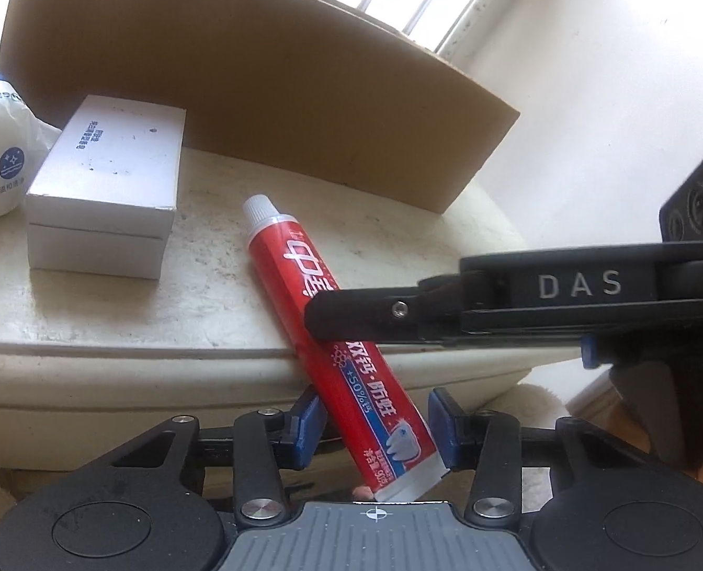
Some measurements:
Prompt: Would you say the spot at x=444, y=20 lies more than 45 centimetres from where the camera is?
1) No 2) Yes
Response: 2)

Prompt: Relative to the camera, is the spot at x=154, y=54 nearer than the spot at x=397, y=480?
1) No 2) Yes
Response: 1)

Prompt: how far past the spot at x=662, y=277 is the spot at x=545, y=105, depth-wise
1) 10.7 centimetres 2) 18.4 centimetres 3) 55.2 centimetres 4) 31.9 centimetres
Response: 3)

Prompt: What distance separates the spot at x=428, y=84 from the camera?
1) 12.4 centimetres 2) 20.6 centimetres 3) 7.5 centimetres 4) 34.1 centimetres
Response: 2)

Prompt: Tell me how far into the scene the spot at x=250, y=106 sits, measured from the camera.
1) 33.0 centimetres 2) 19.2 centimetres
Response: 2)

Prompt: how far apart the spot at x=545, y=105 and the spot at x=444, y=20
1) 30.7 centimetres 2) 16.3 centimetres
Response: 1)

